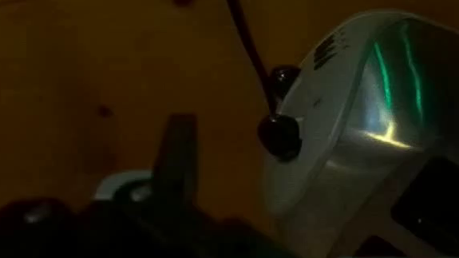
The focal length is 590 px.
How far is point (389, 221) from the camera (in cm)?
27.4
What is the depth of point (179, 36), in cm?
46.2
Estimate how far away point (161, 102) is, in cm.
47.8
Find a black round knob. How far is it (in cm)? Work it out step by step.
Pixel: (277, 128)
Edge pixels: (276, 114), (283, 161)
Size in pixels = √((283 - 276)² + (161 - 114)²) = 48 px
Actual size ≈ 2.5 cm
Depth = focal length · actual size / size in pixels = 590 · 2.5 / 48 = 30.7 cm
